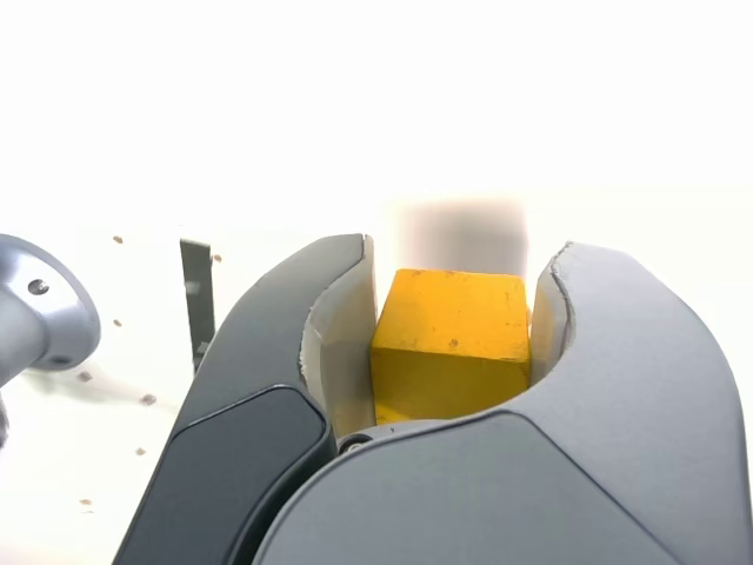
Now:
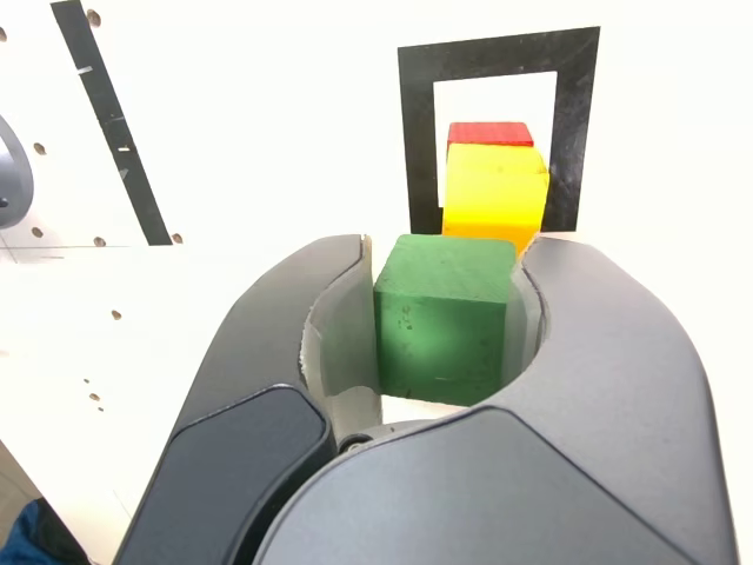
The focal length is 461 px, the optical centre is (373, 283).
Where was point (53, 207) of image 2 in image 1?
[111, 365]
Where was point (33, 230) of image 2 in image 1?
[82, 374]
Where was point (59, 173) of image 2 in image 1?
[129, 345]
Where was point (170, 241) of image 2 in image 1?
hidden
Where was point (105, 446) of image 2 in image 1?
[79, 539]
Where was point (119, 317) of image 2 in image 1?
[142, 454]
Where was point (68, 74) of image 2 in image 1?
[172, 285]
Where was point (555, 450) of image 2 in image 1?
on the gripper
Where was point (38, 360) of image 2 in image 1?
[37, 464]
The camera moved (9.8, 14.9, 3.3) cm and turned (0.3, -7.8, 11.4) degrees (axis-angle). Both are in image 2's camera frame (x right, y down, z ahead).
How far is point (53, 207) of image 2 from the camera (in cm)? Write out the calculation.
Match in image 1: (111, 365)
Lens distortion: small
With the camera's turn undone = (111, 365) rotated by (-0.3, 7.8, -11.4) degrees = (208, 404)
Parallax in y = 404 − 207 = 197 px
Pixels from centre = 404 − 283 = 121 px
Depth = (focal length × move down − pixels from centre × move ahead) ÷ parallax = (461 × 14.9 − 121 × 3.3) ÷ 197 = (6868.9 − 399.3) ÷ 197 = 6469.6 ÷ 197 = 32.8 cm
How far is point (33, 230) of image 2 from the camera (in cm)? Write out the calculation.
Match in image 1: (82, 374)
Lens distortion: small
With the camera's turn undone = (82, 374) rotated by (-0.3, 7.8, -11.4) degrees = (184, 416)
Parallax in y = 416 − 230 = 186 px
Pixels from centre = 416 − 283 = 133 px
Depth = (focal length × move down − pixels from centre × move ahead) ÷ parallax = (461 × 14.9 − 133 × 3.3) ÷ 186 = (6868.9 − 438.9) ÷ 186 = 6430 ÷ 186 = 34.6 cm
